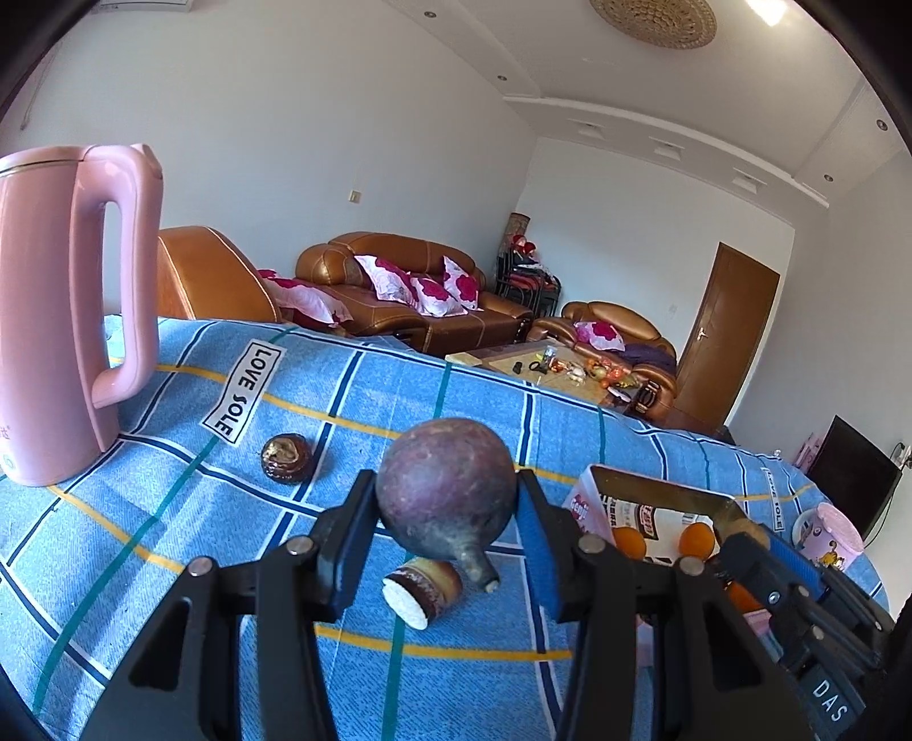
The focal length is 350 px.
Query: Moving straight at a fixed speed, which of the small dark shiny fruit near (286, 459) or the dark round fruit near (448, 477) would take the camera more seconds to touch?
Result: the small dark shiny fruit
Query: Once the image is turned upside down by a half-turn rotation, is the small dark shiny fruit near (286, 459) on the right or left of the dark round fruit near (448, 477)?
Result: right
Query: When passing the small dark shiny fruit near (286, 459) over to the dark round fruit near (448, 477), does the object travel leftward in the photo?
Result: no
Query: If a lamp at the camera lit two equally pale objects, which would get more light, the small dark shiny fruit near (286, 459) or the dark round fruit near (448, 477)?
Result: the dark round fruit
